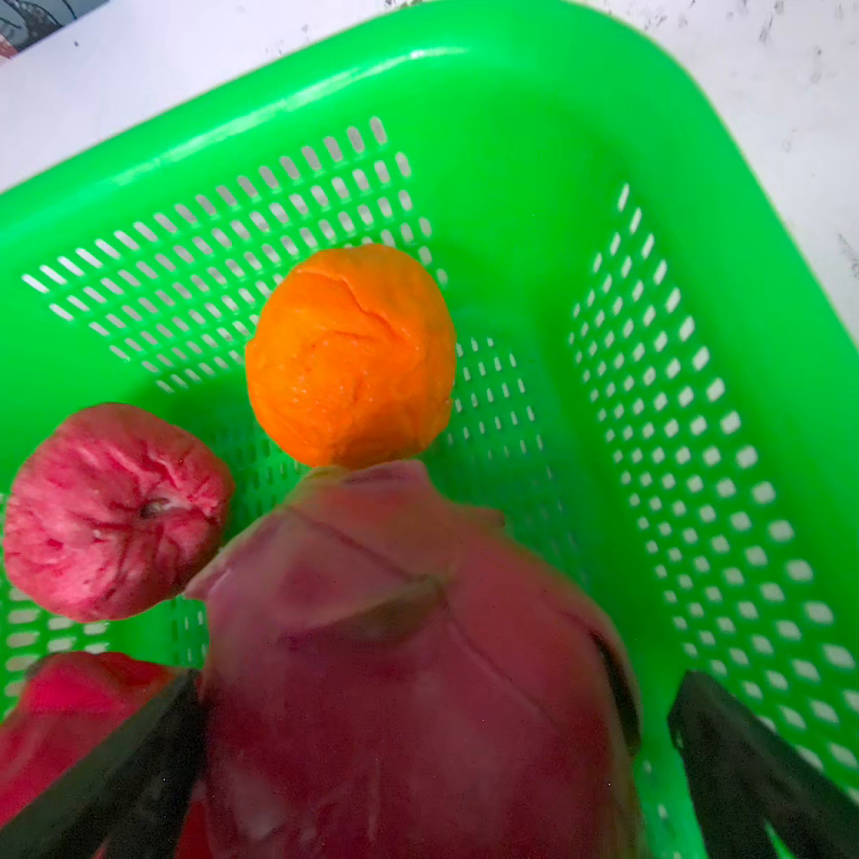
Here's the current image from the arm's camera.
<question>How far forward must the end effector still travel before its fingertips come level with the orange ball located at (352, 348)?</question>
<answer>6.8 cm</answer>
<question>What's the spacing between the jaw tips and the bumpy red ball located at (112, 513)?</question>
<answer>12.3 cm</answer>
<question>If you want to line up with the orange ball located at (352, 348), is it a left or a right move?</question>
<answer>left</answer>
